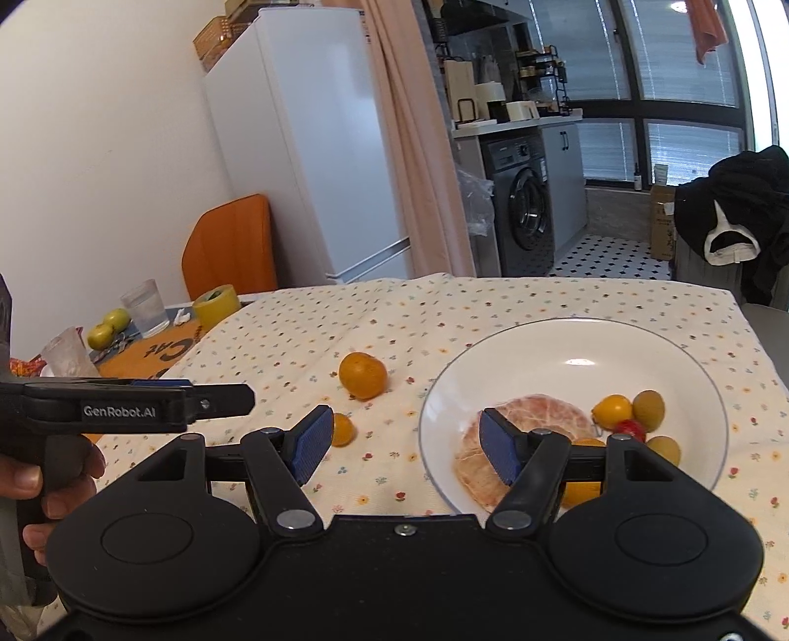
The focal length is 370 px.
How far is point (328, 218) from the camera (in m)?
1.02
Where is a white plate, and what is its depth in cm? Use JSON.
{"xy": [582, 345], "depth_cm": 27.7}
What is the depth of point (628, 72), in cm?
170.2
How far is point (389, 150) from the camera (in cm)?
111.4
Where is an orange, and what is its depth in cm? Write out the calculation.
Position in the image: (363, 375)
Opposite edges: (352, 352), (374, 397)
Size in the image = sqrt((374 - 352)**2 + (397 - 352)**2) = 50 px
Real size ~ 4.4 cm
Distance = focal length * real size / size in the image = 370 * 4.4 / 50 = 32.6 cm
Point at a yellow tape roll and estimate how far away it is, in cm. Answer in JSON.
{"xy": [216, 307], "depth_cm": 54.4}
